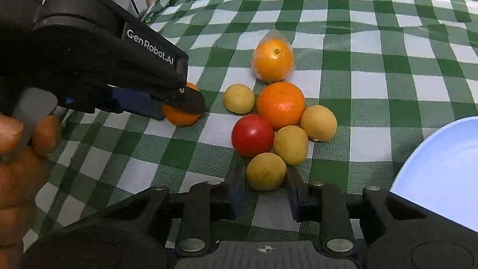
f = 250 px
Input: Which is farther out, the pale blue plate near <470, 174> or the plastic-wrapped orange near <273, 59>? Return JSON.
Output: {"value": "plastic-wrapped orange"}
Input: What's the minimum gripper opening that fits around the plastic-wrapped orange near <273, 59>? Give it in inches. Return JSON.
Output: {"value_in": 1.5}
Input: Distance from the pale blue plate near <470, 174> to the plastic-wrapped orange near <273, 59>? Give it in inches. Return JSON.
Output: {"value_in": 7.3}
